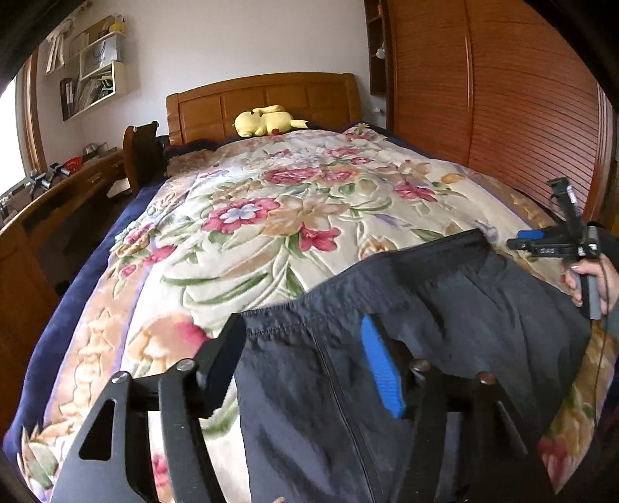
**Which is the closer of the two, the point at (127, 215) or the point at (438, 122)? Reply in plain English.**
Pretty sure it's the point at (127, 215).

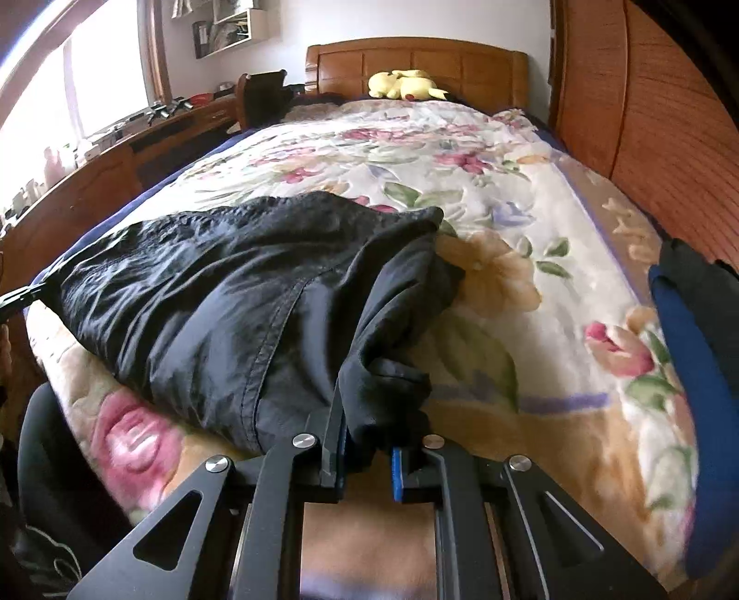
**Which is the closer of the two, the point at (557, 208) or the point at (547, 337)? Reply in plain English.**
Pretty sure it's the point at (547, 337).

